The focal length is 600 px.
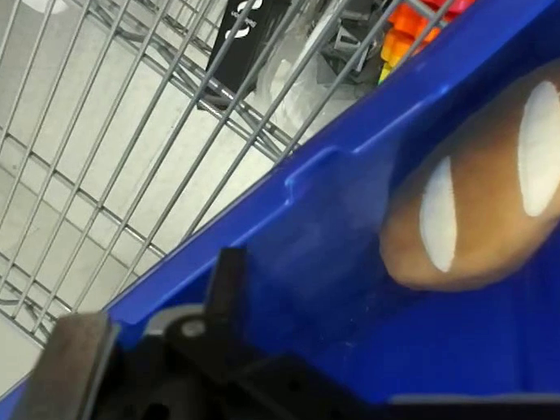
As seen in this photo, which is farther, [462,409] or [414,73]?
[414,73]

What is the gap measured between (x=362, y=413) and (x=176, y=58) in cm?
30.0

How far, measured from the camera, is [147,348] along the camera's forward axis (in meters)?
0.117

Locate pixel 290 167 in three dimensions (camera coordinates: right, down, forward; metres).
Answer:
(0.003, -0.014, 0.192)

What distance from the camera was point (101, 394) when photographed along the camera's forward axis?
0.101m

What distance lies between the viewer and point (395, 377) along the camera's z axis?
0.338m

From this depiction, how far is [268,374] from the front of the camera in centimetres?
9.4

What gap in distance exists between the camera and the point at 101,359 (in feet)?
0.346

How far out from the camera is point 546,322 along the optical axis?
27.7 centimetres

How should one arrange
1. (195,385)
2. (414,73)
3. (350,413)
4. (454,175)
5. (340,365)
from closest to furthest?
(350,413) → (195,385) → (414,73) → (454,175) → (340,365)

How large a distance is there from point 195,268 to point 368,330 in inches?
7.27

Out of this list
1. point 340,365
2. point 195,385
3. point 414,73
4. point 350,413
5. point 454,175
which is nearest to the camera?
point 350,413

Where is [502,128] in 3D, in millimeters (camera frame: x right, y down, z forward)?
(91, -33, 239)

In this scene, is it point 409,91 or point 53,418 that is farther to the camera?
point 409,91

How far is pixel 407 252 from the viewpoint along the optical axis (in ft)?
0.927

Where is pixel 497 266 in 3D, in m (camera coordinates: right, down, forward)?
(0.096, 0.025, 0.260)

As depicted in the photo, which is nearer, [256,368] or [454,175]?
[256,368]

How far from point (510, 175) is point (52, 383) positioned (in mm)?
195

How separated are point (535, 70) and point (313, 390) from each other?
0.205 meters

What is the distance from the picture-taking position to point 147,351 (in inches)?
4.58

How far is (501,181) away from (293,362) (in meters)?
0.172

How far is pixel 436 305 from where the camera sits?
33.4 cm

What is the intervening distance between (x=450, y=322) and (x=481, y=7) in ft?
0.636
